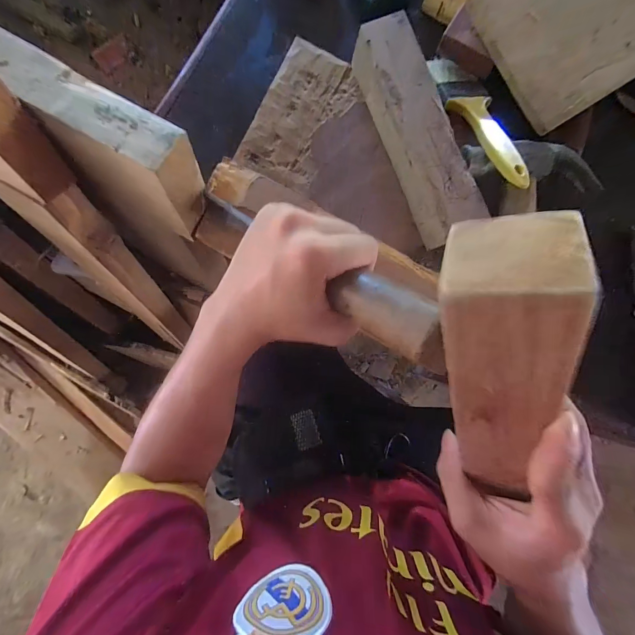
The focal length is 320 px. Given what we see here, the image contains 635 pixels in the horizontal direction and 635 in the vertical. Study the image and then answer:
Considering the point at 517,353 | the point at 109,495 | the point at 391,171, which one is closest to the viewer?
the point at 517,353

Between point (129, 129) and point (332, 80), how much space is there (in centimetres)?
19.6

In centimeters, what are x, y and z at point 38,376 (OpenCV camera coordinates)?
(-77.9, 16.5, 90.1)

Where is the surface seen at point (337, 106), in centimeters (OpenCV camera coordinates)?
(1.9, -20.0, 30.6)

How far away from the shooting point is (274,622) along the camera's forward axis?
0.182 meters

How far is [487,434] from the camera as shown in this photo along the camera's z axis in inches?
6.94

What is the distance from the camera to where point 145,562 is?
0.219m

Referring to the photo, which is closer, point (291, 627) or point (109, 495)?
point (291, 627)

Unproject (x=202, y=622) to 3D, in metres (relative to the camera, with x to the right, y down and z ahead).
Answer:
(-0.066, 0.176, 0.186)

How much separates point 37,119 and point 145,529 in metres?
0.302

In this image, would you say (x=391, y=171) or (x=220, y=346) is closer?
(x=220, y=346)

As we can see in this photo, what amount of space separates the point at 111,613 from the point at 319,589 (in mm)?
123

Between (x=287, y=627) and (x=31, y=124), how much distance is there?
1.178ft

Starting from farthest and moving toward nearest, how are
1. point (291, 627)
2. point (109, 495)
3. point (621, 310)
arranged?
point (621, 310)
point (109, 495)
point (291, 627)

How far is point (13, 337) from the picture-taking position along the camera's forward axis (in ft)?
2.849

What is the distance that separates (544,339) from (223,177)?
26.0 centimetres

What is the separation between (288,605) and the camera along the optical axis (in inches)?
7.62

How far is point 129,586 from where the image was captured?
0.204 meters

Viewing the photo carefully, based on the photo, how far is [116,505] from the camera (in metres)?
0.244

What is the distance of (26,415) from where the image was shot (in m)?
0.909

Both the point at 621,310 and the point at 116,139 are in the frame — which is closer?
the point at 116,139

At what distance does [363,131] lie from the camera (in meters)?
0.307

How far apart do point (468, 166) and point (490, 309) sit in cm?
22.7
